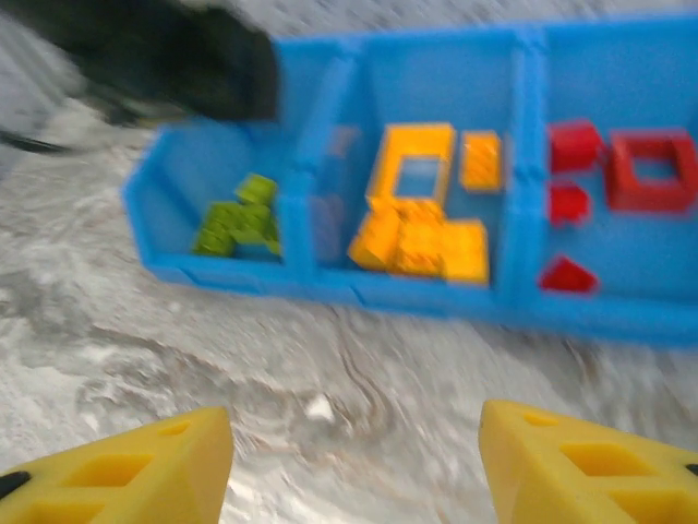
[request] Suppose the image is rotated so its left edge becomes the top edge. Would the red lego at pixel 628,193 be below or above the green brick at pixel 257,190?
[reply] below
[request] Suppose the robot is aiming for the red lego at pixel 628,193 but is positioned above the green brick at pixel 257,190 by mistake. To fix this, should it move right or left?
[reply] right
